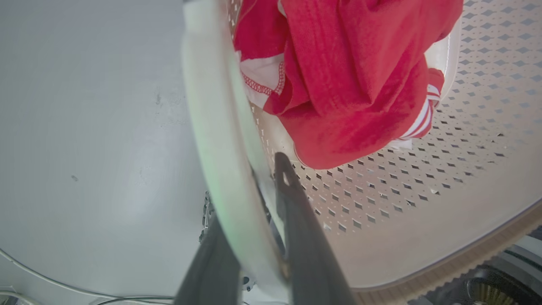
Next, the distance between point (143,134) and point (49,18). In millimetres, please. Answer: Roughly 264 millimetres.
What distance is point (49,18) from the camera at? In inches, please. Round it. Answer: 13 inches, roughly.
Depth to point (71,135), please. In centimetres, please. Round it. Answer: About 34 centimetres from the camera.
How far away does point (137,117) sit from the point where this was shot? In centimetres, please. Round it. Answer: About 35 centimetres from the camera.
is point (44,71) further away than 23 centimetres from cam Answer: Yes.
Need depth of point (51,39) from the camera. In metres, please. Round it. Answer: The depth is 0.34 metres.
